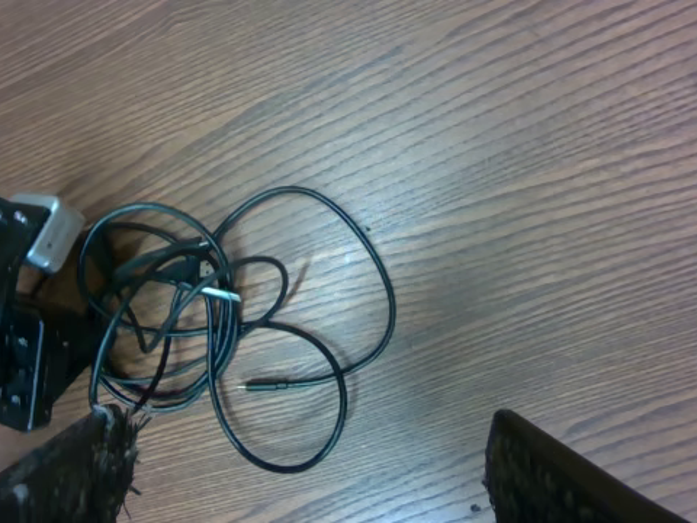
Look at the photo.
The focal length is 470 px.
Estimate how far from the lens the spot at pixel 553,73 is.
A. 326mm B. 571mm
A. 326mm
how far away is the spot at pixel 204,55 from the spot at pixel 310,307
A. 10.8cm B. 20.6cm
B. 20.6cm
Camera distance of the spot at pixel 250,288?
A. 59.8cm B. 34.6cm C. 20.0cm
B. 34.6cm
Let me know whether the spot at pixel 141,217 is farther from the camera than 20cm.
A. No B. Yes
B. Yes
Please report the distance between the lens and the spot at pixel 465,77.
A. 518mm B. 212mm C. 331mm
C. 331mm
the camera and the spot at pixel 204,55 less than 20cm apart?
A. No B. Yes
A. No
